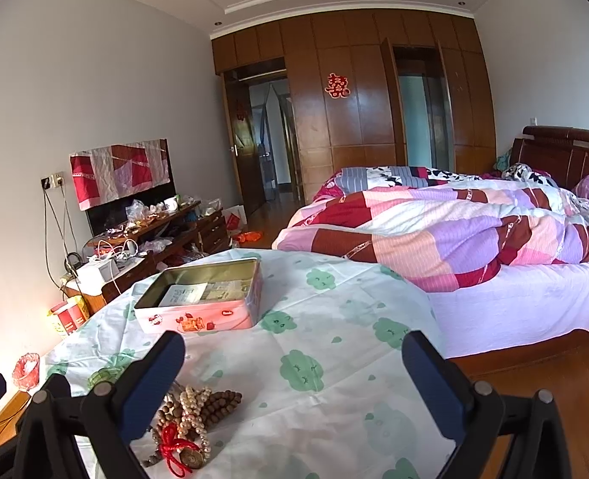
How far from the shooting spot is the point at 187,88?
242.3 cm

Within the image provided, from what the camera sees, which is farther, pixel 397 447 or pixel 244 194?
pixel 244 194

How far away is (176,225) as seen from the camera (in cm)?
191.7

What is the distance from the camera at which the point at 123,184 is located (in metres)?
1.500

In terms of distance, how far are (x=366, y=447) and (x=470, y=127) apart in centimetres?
357.1

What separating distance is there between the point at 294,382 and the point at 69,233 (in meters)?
1.686

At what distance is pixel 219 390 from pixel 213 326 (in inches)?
4.74

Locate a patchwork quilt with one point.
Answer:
[448, 231]

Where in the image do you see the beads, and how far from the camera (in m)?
(197,410), 0.191 m

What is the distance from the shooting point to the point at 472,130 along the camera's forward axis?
2521mm

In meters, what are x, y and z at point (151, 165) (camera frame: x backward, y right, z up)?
(-1.768, -1.107, 0.592)

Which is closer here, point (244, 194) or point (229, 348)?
point (229, 348)

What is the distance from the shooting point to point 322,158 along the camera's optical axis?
3185 millimetres

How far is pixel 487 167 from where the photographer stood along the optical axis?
8.586ft

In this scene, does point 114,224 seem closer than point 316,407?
No

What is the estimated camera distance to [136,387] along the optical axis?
63 millimetres

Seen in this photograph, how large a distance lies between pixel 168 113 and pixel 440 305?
8.751 ft

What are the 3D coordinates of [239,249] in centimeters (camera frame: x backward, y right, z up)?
(-62.8, -13.3, -2.5)

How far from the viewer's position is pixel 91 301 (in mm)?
1083
